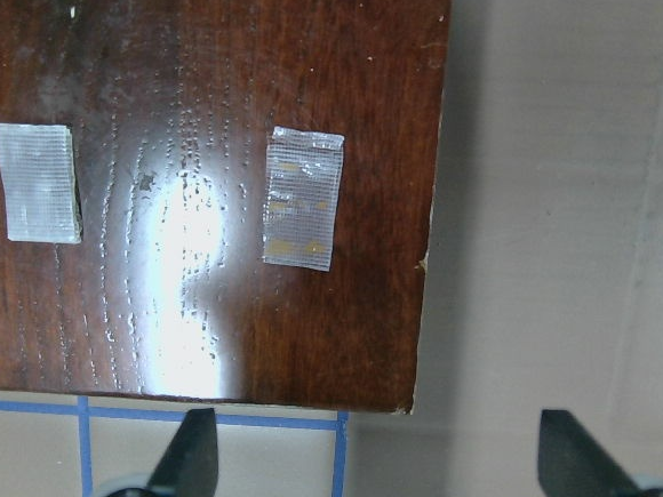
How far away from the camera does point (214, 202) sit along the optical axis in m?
0.23

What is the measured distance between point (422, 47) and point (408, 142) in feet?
0.13

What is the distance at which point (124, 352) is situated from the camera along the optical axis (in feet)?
0.81

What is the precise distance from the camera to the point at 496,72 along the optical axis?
416 mm

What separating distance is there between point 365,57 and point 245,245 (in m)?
0.10

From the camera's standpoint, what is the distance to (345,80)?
224 millimetres

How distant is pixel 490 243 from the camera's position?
1.446ft

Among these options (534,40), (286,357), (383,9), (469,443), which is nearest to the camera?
(383,9)

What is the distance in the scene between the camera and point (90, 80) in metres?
0.23

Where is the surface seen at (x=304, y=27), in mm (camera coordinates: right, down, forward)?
(-11, -91, 220)

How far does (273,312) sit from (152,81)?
0.11 m

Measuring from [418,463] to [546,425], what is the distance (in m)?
0.37

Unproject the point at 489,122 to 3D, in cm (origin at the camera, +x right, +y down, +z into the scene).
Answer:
(12.6, -10.0, 42.4)

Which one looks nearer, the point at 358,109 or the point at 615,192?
the point at 358,109

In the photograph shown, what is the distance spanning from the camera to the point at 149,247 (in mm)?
238

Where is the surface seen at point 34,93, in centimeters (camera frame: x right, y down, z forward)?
(-12.7, -6.7, 22.6)

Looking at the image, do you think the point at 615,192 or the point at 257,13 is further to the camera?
the point at 615,192

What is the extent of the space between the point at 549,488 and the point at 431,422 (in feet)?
1.13

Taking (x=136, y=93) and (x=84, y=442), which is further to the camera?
(x=84, y=442)

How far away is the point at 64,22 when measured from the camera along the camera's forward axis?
8.68 inches

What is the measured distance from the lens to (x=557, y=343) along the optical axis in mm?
457

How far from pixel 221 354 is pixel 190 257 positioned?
0.05 m

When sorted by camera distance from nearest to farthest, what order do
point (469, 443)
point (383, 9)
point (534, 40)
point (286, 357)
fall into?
point (383, 9), point (286, 357), point (534, 40), point (469, 443)
